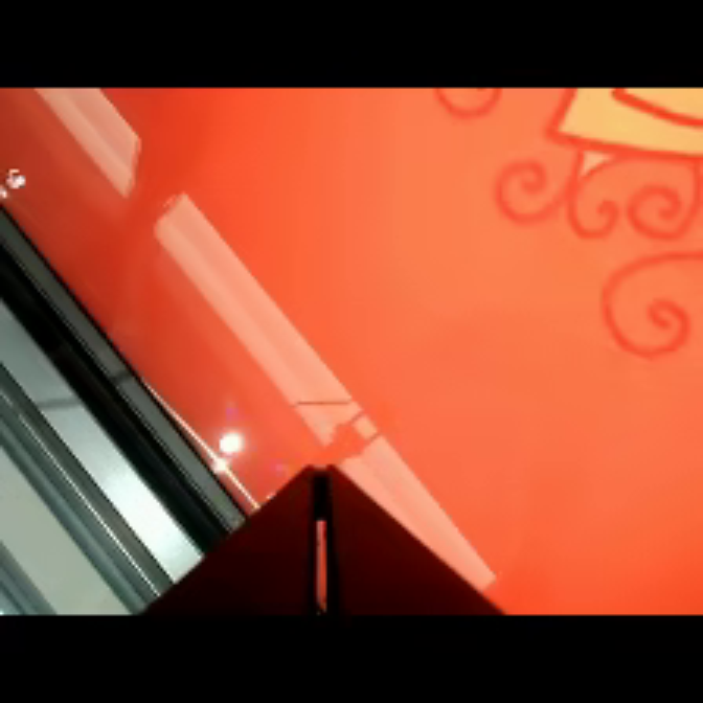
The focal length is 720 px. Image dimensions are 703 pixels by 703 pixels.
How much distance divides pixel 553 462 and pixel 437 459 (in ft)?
0.173

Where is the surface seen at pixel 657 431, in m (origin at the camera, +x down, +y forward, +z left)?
(0.018, 0.309, -0.151)

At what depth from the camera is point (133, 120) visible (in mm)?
359

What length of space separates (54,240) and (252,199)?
0.121m

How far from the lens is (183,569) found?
1.305 feet

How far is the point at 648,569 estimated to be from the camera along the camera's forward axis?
0.325m

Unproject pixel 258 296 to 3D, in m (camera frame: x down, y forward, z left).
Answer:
(-0.047, 0.360, 0.023)

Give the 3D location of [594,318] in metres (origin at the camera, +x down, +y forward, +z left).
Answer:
(-0.031, 0.307, -0.123)

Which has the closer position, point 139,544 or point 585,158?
point 585,158

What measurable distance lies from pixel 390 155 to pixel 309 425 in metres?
0.136

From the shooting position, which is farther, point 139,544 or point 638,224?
point 139,544

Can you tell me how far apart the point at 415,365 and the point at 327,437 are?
0.060m

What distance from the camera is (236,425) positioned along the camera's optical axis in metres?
0.382

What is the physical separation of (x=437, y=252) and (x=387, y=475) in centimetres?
11.1

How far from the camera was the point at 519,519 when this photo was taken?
0.340 metres

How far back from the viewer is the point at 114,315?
0.392 meters

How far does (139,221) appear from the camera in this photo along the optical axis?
1.222 feet

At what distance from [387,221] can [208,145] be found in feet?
0.315

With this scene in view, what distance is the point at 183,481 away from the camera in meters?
0.398

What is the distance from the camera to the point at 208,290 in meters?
0.369
